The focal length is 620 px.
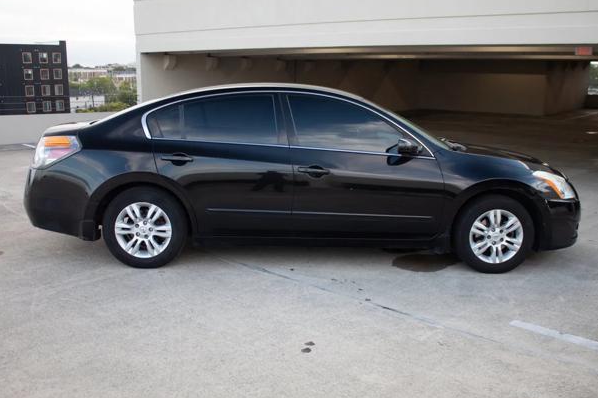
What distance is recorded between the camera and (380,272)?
5536 millimetres

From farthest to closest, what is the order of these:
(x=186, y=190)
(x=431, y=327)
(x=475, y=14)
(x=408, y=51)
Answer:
1. (x=408, y=51)
2. (x=475, y=14)
3. (x=186, y=190)
4. (x=431, y=327)

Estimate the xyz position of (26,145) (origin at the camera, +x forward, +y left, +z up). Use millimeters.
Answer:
(14813, 6496, 1275)

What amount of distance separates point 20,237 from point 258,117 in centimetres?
293

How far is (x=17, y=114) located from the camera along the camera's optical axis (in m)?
15.8

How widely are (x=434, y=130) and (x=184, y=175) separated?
1563 cm

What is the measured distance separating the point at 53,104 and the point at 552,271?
49.5 ft

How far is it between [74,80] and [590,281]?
1712 cm

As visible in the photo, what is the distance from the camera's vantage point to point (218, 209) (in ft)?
17.8

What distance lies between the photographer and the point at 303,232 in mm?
5482

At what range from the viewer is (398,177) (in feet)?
17.8

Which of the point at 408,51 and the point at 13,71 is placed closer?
the point at 408,51

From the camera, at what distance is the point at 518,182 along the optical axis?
18.0ft

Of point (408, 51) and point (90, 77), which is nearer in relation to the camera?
point (408, 51)

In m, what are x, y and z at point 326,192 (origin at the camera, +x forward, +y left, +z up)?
(5.41, -0.24, 0.06)

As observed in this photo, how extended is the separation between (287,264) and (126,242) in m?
1.45

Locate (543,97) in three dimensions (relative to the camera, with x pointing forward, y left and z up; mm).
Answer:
(26924, -10615, 4406)

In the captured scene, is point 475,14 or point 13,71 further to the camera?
point 13,71

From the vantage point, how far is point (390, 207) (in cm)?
545

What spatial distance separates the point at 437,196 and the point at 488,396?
2268mm

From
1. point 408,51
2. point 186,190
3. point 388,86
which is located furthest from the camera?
point 388,86

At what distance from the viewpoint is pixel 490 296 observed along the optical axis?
16.5ft

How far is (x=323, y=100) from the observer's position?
5.55 metres
